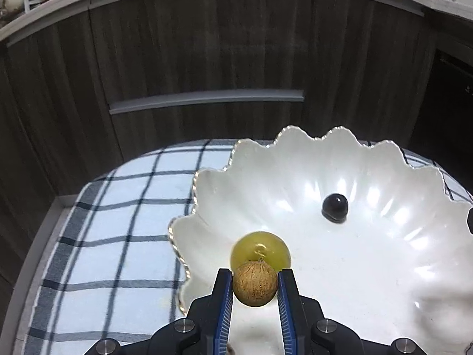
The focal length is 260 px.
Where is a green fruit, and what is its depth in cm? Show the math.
Pixel: (256, 246)
Edge pixels: (231, 251), (289, 251)
Apparent size = 289 - 231 = 58 px
Real size ≈ 4.3 cm
Depth = focal length × real size / apparent size = 260 × 4.3 / 58 = 19.3 cm
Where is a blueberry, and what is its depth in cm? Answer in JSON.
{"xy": [334, 207], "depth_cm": 26.1}
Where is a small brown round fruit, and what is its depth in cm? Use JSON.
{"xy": [254, 282], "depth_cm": 11.4}
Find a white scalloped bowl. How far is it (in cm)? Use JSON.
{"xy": [403, 269], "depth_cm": 22.8}
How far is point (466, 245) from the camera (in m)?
0.193
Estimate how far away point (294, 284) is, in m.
0.109
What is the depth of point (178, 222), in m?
0.189
